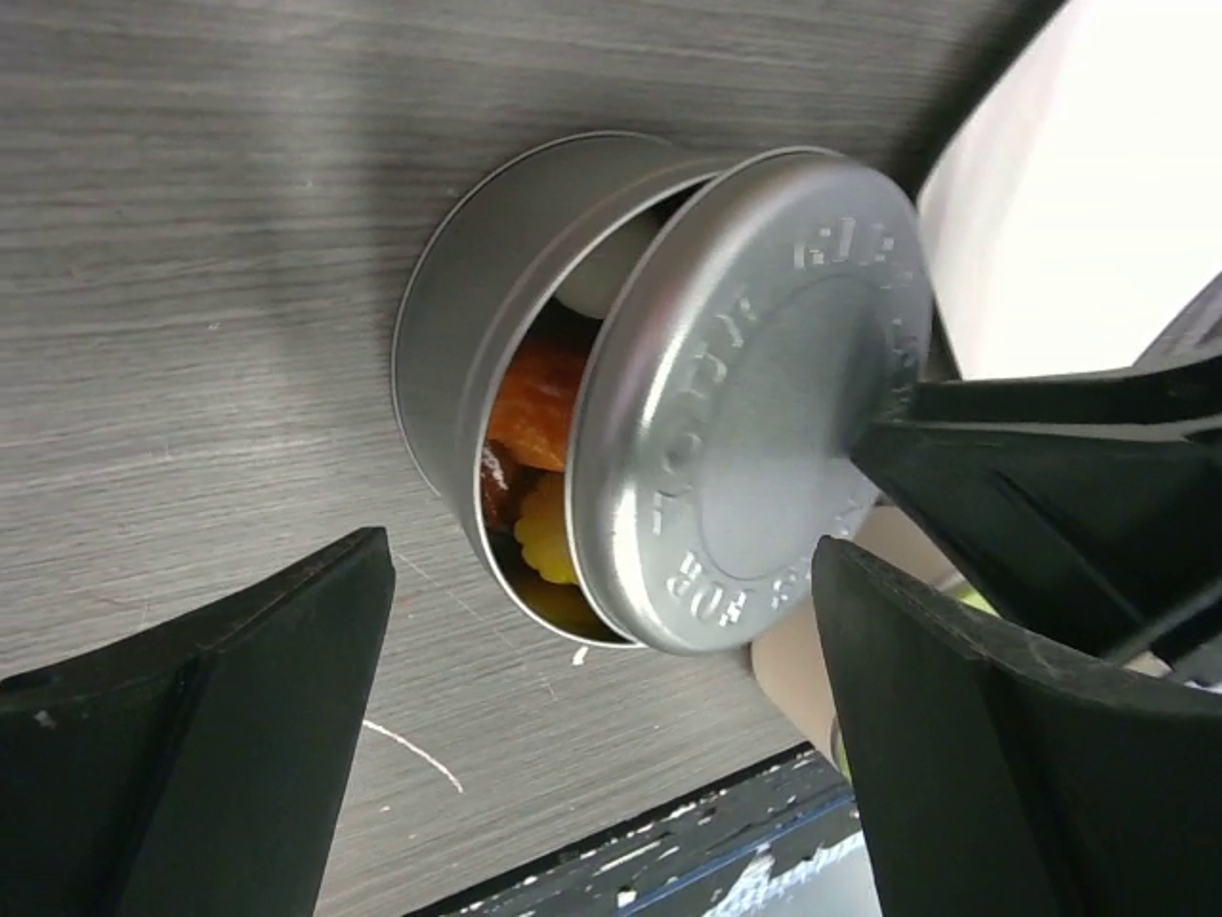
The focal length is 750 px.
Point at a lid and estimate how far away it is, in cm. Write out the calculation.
Position in the image: (766, 329)
Endpoints: (658, 646), (828, 153)
Span in pixels = √((828 - 658)² + (646 - 153)²) = 521 px
Physical span ≈ 12.5 cm
Depth = focal length · physical span / span in pixels = 750 · 12.5 / 521 = 18.0 cm
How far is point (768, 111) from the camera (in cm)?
23.7
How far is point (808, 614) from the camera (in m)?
0.33
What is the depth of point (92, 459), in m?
0.18
